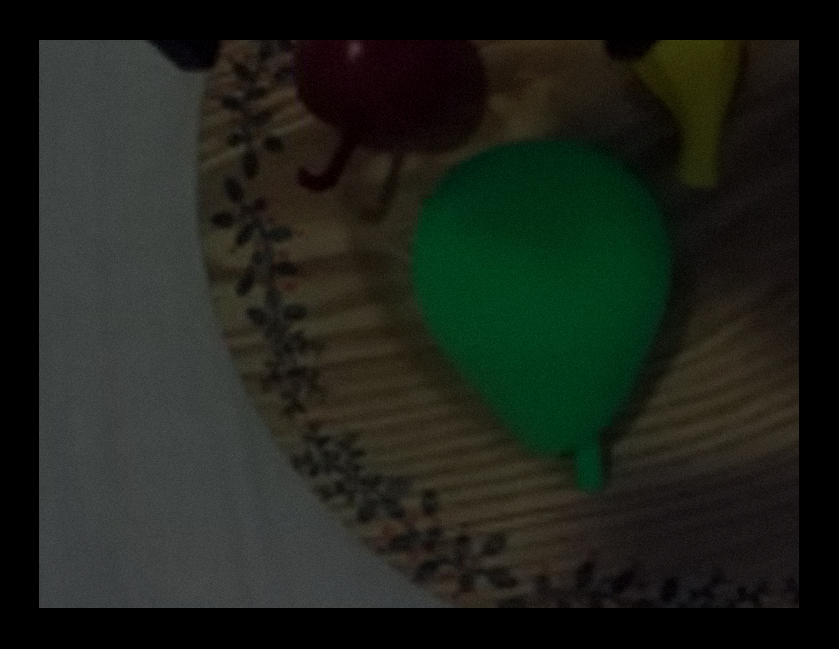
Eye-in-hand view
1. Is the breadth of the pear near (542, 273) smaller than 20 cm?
Yes
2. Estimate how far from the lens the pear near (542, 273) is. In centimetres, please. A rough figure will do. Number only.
23
